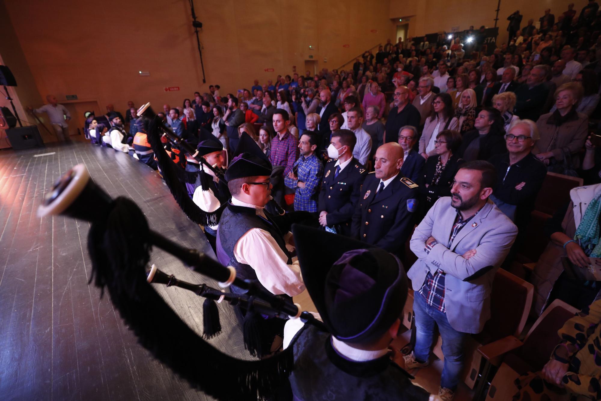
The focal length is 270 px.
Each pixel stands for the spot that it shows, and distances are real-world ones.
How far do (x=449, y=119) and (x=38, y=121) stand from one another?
14.3 m

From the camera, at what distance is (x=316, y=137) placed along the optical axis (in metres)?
3.43

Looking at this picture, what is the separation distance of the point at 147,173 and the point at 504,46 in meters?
13.1

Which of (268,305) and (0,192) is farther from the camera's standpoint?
(0,192)

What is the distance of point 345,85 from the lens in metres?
8.45

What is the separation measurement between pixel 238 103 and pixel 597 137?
25.9ft

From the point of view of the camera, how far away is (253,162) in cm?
169

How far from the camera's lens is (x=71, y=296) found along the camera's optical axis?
8.61ft

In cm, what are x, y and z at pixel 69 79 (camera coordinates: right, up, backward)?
(-931, 486, -1096)

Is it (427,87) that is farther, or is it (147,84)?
(147,84)

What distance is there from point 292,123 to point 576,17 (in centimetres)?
1161

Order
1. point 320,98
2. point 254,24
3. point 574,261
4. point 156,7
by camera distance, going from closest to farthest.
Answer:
point 574,261, point 320,98, point 156,7, point 254,24

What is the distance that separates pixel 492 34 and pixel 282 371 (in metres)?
17.6

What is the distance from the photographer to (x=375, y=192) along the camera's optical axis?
2498mm

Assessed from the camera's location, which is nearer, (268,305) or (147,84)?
(268,305)

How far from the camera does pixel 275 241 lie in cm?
158

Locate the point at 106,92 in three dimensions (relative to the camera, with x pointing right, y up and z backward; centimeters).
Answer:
(-831, 462, -1168)

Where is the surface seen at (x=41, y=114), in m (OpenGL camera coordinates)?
(-10.04, 3.35, -10.56)

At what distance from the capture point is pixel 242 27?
1410 centimetres

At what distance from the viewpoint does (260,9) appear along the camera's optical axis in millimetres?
14320

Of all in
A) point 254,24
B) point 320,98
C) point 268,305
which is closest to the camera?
point 268,305

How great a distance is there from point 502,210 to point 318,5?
59.2 feet

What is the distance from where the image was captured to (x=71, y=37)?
34.9 feet
